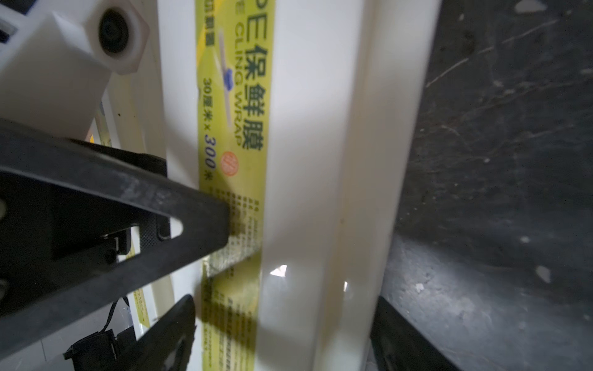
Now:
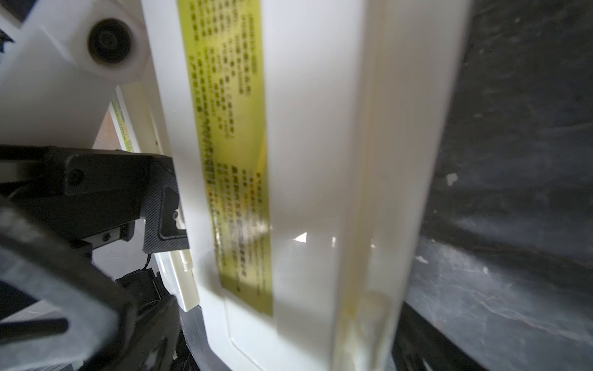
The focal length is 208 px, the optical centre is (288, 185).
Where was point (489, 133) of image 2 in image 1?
[445, 258]
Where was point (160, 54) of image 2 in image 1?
moved
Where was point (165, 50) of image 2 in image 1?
moved
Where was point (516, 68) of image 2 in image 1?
[459, 216]
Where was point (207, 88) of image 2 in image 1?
moved
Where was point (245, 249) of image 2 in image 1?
moved
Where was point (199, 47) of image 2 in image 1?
moved
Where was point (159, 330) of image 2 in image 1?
on the gripper
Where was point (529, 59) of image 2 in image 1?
[467, 212]
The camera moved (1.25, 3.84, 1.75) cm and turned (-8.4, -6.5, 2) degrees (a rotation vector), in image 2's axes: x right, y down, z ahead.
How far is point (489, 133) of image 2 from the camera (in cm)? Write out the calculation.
Match in image 1: (445, 258)
Lens distortion: small
Corrected for the turn = (445, 258) rotated by (8.4, 6.5, -2) degrees = (480, 224)
Parallax in y = 224 - 133 = 91 px
Pixels from centre = 224 - 185 = 39 px
Depth = (focal length * move down - pixels from centre * move ahead) / parallax = (208 * 3.84 - 39 * 1.75) / 91 = (798.72 - 68.25) / 91 = 730.47 / 91 = 8.0 cm
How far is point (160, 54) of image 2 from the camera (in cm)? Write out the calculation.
Match in image 1: it moved, so can't triangulate
Depth: about 7.3 cm
